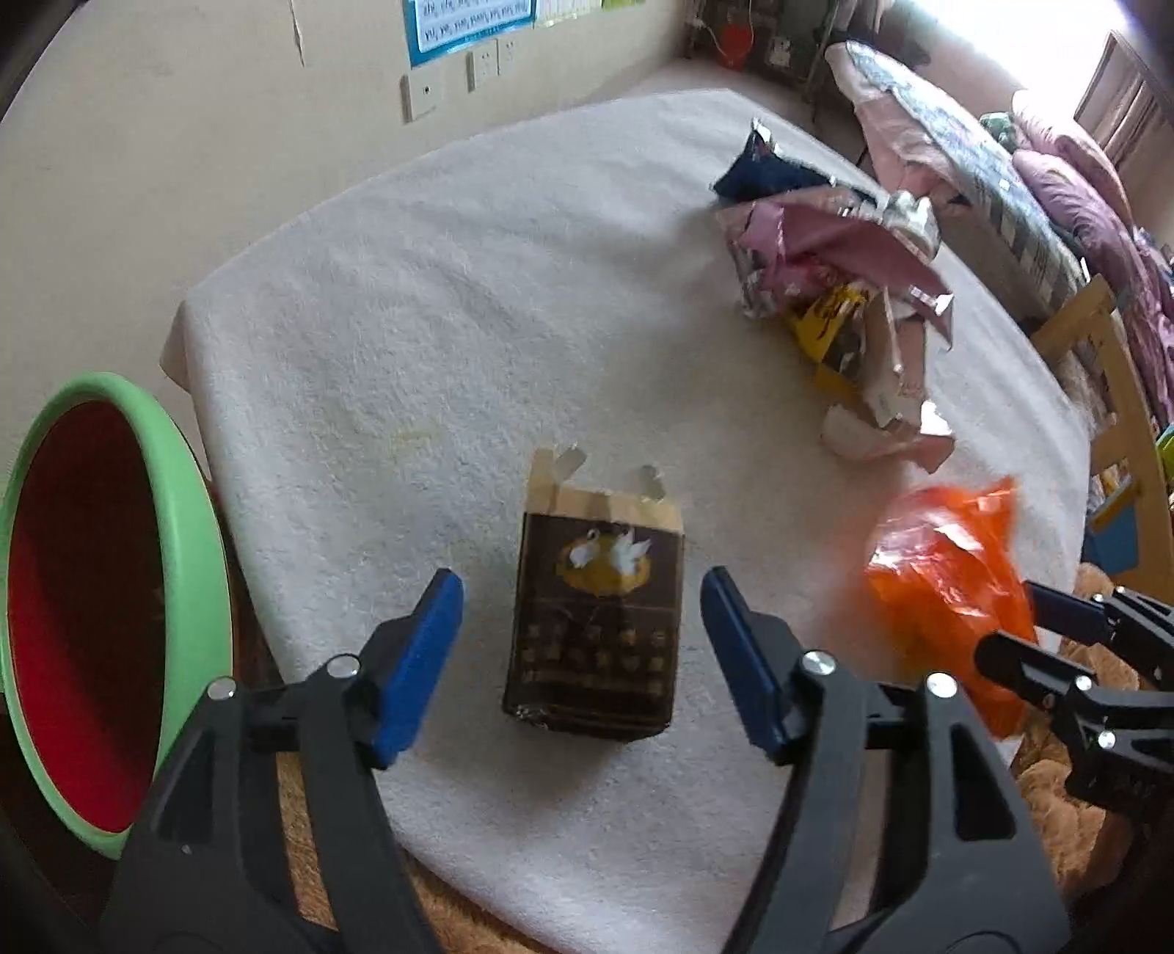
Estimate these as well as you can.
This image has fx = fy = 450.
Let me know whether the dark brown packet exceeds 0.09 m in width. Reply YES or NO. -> NO.
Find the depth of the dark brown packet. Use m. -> 0.114
